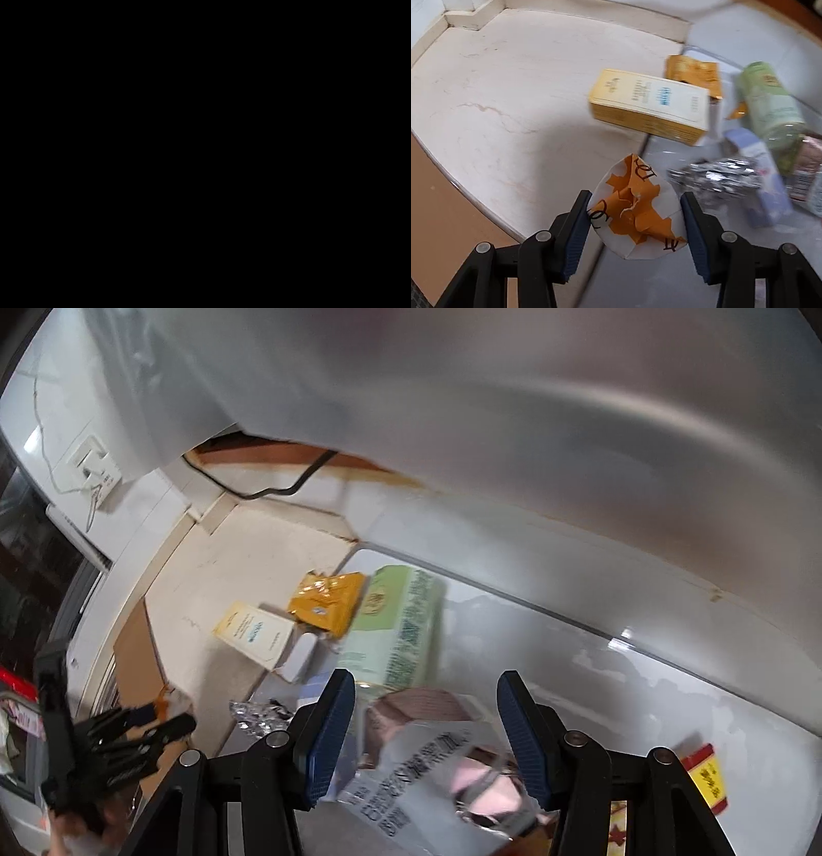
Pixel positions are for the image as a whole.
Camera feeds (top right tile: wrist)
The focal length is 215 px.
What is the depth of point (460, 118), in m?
0.216
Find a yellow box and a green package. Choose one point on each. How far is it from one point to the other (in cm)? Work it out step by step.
Yellow box: pixel (650, 108), depth ≈ 19.6 cm
Green package: pixel (768, 101), depth ≈ 20.7 cm
Gap in the image plane ≈ 13.6 cm
Depth gap = 20.7 - 19.6 = 1.1 cm
Distance = √(gap in the image plane² + depth gap²) = √(13.6² + 1.1²) = 13.6 cm
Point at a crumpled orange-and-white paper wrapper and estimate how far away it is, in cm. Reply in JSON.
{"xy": [637, 215], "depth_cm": 9.4}
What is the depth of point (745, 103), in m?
0.253
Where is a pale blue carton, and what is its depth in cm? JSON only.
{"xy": [765, 177], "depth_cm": 18.3}
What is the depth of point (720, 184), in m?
0.160
